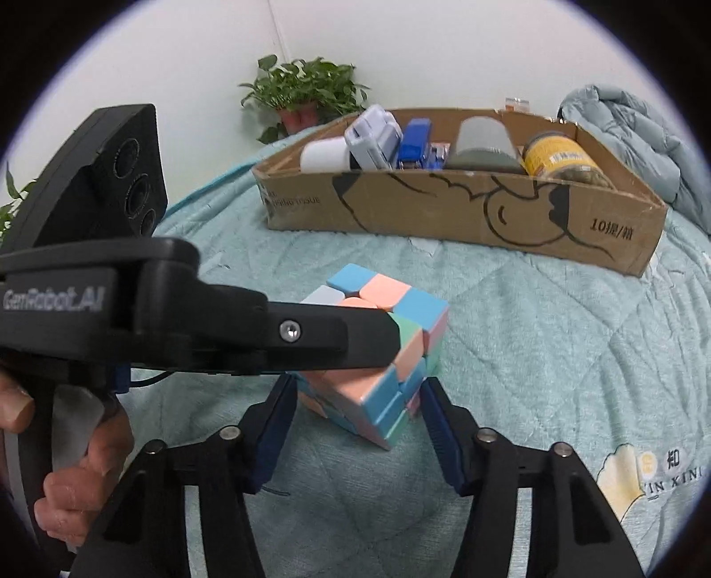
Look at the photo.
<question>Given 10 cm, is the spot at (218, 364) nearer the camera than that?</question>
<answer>Yes</answer>
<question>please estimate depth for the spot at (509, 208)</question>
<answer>Estimated at 18.8 cm.</answer>
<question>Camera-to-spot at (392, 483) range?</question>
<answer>Roughly 11.6 cm.</answer>
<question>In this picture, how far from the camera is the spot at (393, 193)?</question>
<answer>It's 22.4 cm away.</answer>
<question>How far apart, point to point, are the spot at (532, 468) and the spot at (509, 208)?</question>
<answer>~19.4 cm</answer>
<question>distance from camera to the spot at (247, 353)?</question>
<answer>I'd estimate 6.6 cm.</answer>
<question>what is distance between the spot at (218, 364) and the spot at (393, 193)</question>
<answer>Best guess: 20.9 cm.</answer>
